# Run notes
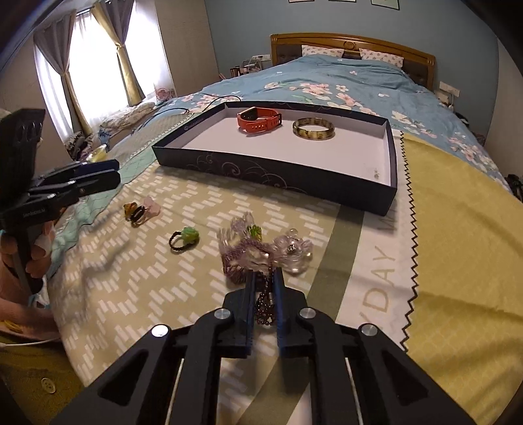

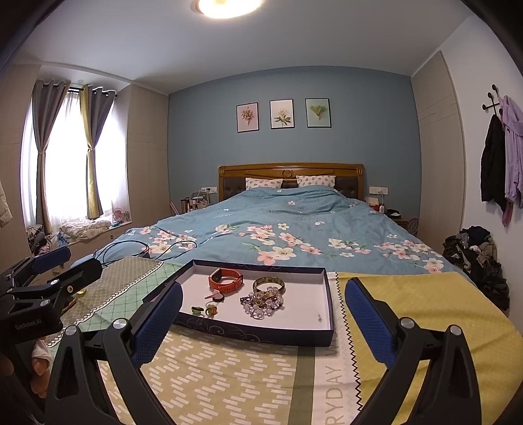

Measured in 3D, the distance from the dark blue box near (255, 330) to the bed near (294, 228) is 83cm.
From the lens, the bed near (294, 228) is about 104cm away.
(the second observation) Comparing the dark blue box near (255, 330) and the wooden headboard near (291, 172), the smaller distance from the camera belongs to the dark blue box.
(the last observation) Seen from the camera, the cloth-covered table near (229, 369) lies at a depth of 19cm.
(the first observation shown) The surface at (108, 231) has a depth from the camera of 18cm.
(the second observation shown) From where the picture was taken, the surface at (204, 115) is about 247cm away.
